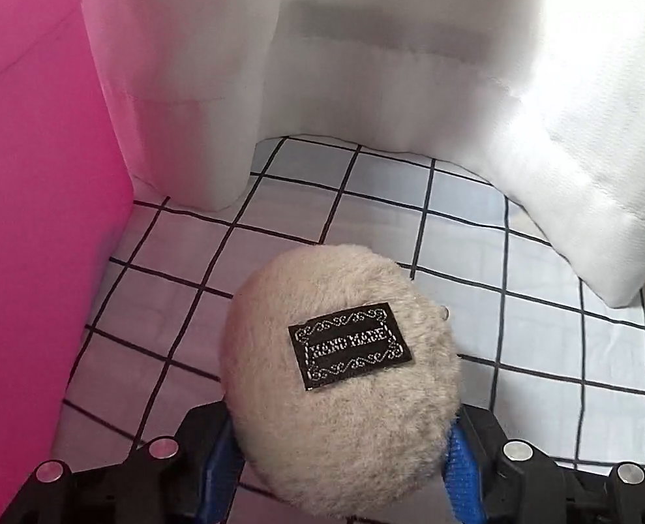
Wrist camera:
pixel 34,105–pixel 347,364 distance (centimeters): 13.4
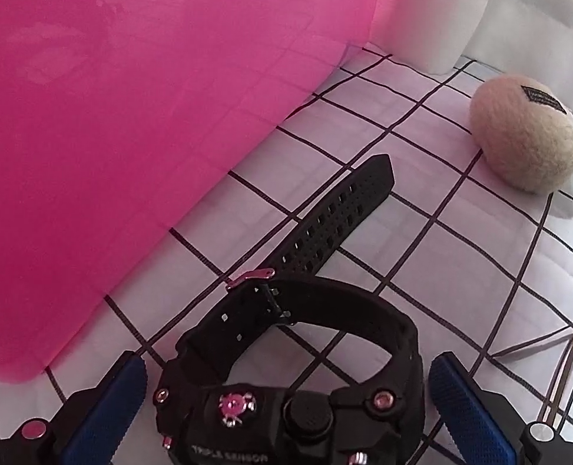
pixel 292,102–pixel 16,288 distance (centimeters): 15.2
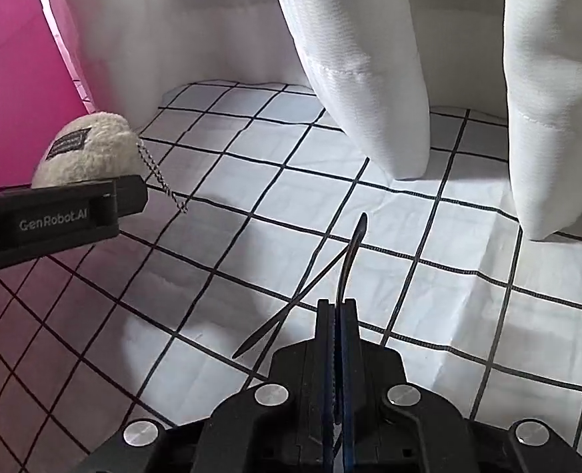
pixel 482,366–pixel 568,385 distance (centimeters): 4.0
